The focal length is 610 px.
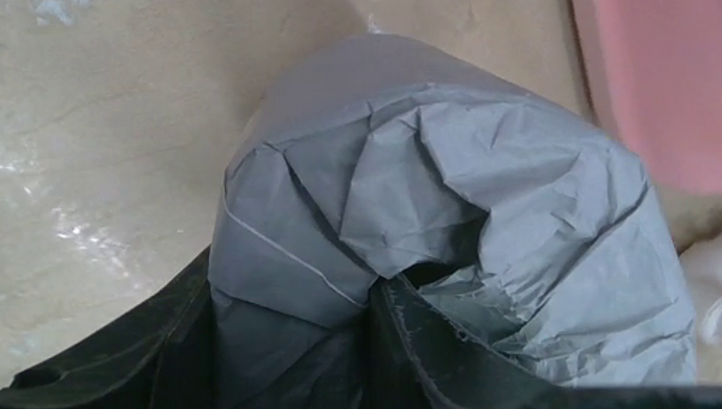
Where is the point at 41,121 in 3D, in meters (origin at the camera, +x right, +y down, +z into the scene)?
(-0.131, -0.034, 0.241)

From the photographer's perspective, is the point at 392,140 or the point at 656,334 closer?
the point at 392,140

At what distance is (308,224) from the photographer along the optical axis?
0.366 feet

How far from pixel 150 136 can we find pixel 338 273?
0.574ft

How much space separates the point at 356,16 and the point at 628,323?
187mm

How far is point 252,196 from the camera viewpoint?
11.0cm

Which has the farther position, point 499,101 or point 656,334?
point 656,334

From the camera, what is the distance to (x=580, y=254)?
12.1cm

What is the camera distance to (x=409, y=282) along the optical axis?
4.64 inches

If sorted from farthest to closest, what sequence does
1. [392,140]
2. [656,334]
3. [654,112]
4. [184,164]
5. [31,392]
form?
1. [654,112]
2. [184,164]
3. [656,334]
4. [392,140]
5. [31,392]

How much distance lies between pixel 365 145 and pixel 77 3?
0.591 feet

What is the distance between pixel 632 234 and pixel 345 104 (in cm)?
6.2

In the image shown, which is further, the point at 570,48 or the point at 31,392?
the point at 570,48

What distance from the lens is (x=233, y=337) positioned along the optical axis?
11.4 cm

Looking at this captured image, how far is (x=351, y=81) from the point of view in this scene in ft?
0.397

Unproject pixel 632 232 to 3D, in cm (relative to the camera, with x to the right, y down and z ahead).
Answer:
(5.3, 0.5, 12.3)

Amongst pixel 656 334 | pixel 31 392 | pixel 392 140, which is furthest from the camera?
pixel 656 334

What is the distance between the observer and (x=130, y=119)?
0.253 meters

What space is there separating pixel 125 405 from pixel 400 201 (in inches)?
2.31

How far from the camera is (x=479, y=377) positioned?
0.244 ft

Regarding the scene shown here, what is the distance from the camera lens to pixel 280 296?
0.112 metres

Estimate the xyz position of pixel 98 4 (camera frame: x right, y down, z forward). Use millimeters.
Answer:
(-104, -79, 231)

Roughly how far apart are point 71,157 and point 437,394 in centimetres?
22.9
